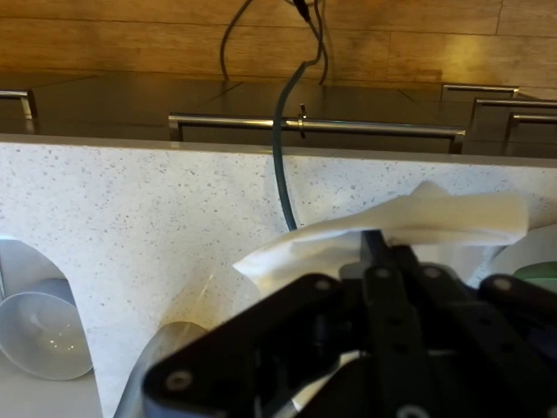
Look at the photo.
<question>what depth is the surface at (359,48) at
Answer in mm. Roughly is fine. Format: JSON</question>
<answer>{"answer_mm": 1264}</answer>
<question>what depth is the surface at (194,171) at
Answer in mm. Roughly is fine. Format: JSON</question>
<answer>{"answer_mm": 432}</answer>
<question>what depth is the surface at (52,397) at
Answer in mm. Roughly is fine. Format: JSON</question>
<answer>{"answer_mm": 740}</answer>
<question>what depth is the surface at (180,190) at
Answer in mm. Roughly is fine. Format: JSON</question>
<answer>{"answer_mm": 441}</answer>
